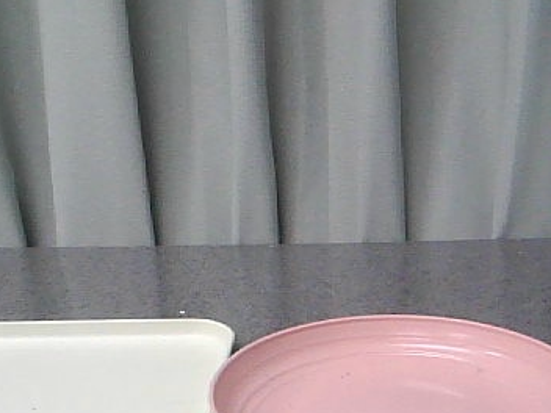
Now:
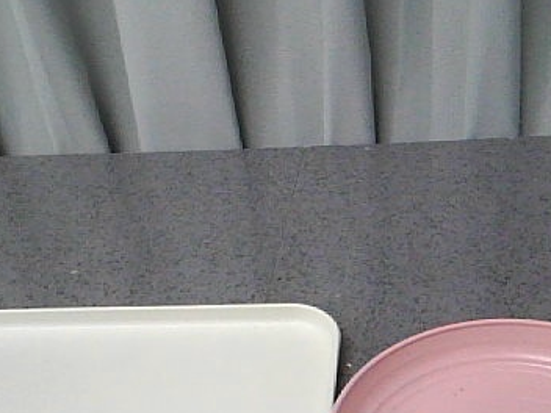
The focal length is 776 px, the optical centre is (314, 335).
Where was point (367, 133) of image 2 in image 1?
[271, 237]
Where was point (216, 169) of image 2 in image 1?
[128, 257]
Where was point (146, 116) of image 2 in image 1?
[65, 212]
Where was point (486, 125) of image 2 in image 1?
[376, 233]
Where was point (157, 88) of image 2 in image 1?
[78, 185]
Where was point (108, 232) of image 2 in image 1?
[15, 291]
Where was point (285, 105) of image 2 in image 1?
[197, 209]
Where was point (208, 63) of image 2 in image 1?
[128, 163]
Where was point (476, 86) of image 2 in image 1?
[367, 194]
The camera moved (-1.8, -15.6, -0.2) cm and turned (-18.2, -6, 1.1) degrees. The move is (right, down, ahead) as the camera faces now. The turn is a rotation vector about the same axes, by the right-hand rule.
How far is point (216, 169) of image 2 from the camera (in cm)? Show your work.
Same point in image 1: (128, 257)
Lens distortion: small
With the camera's turn undone = (128, 257) rotated by (18.2, 6, -1.1) degrees = (196, -2)
Shift in y = -2 - 169 = -171 px
Pixels from centre = -2 - 335 = -337 px
Depth = (focal length × move down - pixels from centre × move ahead) / shift = (776 × (-15.6) - (-337) × (-0.2)) / (-171) = (-12105.6 - 67.4) / (-171) = -12173 / (-171) = 71.2 cm
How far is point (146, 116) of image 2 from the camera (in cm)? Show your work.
Same point in image 1: (65, 212)
Lens distortion: small
With the camera's turn undone = (65, 212) rotated by (18.2, 6, -1.1) degrees = (126, -51)
Shift in y = -51 - 116 = -167 px
Pixels from centre = -51 - 335 = -386 px
Depth = (focal length × move down - pixels from centre × move ahead) / shift = (776 × (-15.6) - (-386) × (-0.2)) / (-167) = (-12105.6 - 77.2) / (-167) = -12182.8 / (-167) = 73.0 cm
